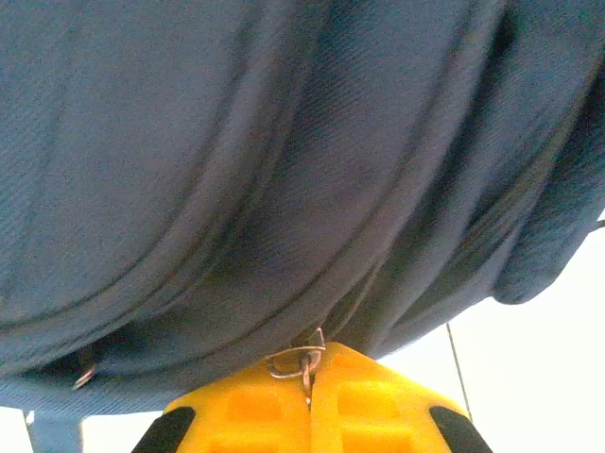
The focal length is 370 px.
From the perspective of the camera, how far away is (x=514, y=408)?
0.523 ft

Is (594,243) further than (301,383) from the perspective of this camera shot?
Yes

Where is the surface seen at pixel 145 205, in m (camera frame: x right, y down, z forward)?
(-0.026, -0.004, 0.062)

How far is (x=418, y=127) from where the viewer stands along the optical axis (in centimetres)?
7.1

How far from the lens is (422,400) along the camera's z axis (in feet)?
0.210

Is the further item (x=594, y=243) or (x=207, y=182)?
(x=594, y=243)

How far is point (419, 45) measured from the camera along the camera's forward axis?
6.8 cm

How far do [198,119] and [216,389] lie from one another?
0.049 metres

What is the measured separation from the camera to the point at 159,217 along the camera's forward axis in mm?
63

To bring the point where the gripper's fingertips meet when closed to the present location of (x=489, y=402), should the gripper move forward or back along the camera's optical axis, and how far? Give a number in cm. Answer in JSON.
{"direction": "forward", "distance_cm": 6.7}

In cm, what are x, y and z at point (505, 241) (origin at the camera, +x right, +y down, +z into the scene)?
(5.2, 0.3, 9.5)

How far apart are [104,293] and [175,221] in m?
0.017

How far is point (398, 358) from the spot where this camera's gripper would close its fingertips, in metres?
0.081

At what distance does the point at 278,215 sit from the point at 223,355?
0.100ft

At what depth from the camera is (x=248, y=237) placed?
7.5cm

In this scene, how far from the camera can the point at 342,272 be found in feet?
0.257

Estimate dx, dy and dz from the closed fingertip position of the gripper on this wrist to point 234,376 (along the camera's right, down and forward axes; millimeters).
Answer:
(-15, -5, -19)

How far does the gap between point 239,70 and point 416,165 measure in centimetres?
3.8

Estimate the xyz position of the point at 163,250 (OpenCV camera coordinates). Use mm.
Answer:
(-24, 3, 64)

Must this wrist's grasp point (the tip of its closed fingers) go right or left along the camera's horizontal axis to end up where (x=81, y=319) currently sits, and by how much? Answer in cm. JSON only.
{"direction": "left", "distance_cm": 4.0}

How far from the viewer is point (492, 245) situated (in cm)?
9.6

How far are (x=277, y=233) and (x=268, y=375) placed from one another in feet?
0.094

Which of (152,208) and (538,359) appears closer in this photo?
(152,208)

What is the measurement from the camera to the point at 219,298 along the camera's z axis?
0.075 metres

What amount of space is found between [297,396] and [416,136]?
0.176 ft
